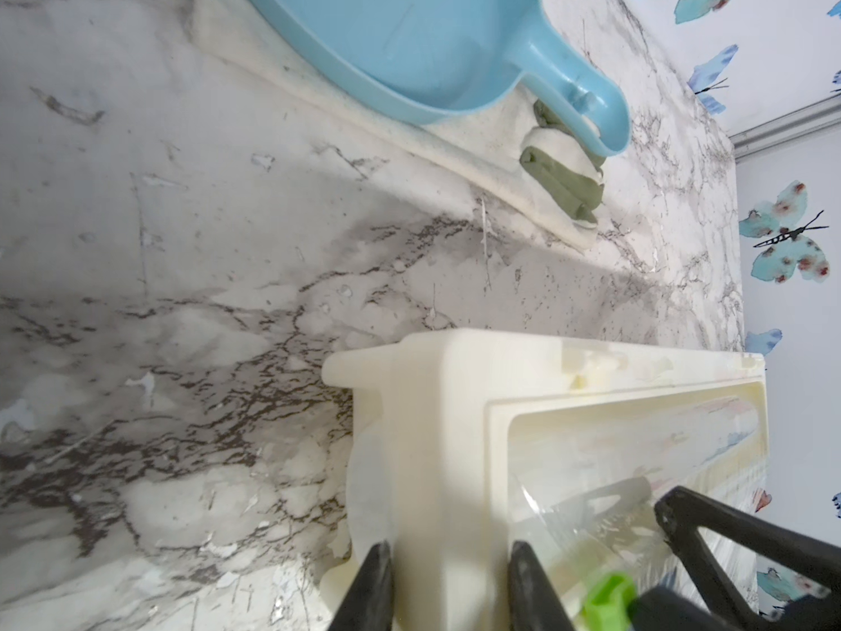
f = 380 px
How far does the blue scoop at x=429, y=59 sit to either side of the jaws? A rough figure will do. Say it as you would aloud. Left: four millimetres
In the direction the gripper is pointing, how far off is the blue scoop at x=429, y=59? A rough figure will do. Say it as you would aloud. One hundred thirty-six millimetres
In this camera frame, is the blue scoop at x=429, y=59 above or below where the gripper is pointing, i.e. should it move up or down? Up
